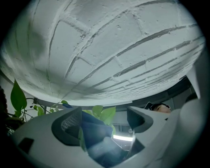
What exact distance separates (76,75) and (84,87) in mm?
104

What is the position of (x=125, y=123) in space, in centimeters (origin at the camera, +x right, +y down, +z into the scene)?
(87.6, 166.1, 165.1)

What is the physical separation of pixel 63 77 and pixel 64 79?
0.015m

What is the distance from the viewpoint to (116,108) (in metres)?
2.459

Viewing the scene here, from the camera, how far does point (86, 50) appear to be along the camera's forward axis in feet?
0.291

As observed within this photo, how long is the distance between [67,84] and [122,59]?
9.83 inches

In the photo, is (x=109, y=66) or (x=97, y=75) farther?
(x=97, y=75)

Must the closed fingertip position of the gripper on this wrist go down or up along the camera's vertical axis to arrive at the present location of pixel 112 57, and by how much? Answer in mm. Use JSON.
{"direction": "up", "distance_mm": 118}

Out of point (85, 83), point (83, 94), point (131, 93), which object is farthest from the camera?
point (131, 93)

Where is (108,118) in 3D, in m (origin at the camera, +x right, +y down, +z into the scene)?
(0.038, 0.290, 0.358)

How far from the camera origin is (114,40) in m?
0.076

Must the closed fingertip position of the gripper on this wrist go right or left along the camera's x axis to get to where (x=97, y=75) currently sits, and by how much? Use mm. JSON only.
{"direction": "left", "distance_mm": 32}

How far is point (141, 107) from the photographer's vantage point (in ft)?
5.620

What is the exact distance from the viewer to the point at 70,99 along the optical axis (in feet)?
1.925

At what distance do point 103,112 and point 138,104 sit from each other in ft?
7.164

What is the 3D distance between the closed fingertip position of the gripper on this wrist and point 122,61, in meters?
0.122

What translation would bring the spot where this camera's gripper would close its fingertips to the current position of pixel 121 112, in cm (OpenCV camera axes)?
(73.4, 123.0, 184.5)

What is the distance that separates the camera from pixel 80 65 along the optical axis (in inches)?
4.86

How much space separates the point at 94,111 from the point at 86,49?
630 mm

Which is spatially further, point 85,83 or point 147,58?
point 85,83

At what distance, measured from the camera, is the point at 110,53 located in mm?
101

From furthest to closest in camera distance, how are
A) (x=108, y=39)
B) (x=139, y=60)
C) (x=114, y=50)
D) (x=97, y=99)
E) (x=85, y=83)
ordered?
(x=97, y=99) → (x=85, y=83) → (x=139, y=60) → (x=114, y=50) → (x=108, y=39)

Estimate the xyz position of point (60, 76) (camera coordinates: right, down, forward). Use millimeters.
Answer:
(-166, -27, 152)

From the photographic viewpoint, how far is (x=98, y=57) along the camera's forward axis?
0.108 metres

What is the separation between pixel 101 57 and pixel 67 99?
2.460ft

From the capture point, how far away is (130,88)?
1.052 feet

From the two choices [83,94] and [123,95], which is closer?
[83,94]
